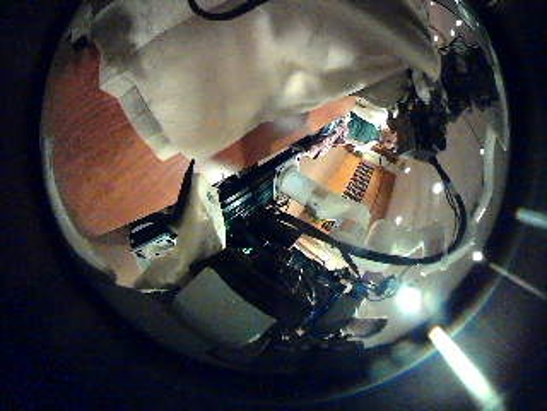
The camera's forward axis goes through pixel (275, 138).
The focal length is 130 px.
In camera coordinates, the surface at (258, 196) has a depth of 393 mm.
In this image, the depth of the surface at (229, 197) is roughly 299 mm.
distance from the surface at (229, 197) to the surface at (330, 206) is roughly 283 mm
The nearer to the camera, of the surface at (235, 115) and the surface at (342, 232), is the surface at (235, 115).
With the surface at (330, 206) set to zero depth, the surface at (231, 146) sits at -150 mm.
